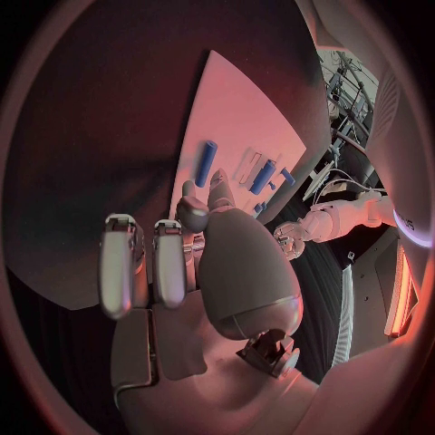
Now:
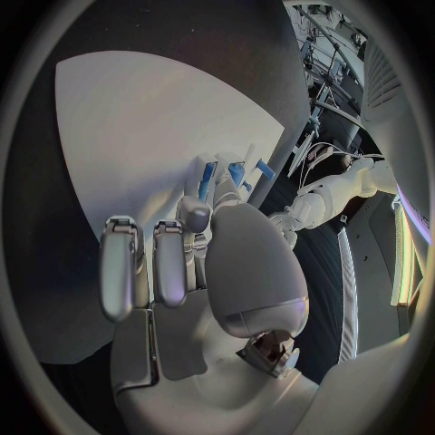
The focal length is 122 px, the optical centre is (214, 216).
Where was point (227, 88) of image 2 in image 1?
[275, 109]
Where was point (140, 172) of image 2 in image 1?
[221, 139]
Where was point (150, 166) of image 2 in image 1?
[226, 138]
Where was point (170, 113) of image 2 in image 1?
[246, 112]
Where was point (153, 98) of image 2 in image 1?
[241, 100]
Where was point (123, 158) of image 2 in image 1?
[217, 124]
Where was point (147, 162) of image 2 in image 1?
[226, 135]
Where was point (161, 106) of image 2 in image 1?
[243, 106]
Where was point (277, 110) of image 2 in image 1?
[302, 131]
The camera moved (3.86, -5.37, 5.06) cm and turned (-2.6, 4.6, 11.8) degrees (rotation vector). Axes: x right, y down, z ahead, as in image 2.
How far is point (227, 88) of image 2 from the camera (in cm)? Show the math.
Match in image 1: (275, 109)
Lens distortion: too large to triangulate
Depth ≈ 9.1 cm
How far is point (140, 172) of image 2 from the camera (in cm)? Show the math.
Match in image 1: (221, 139)
Lens distortion: too large to triangulate
Depth ≈ 8.3 cm
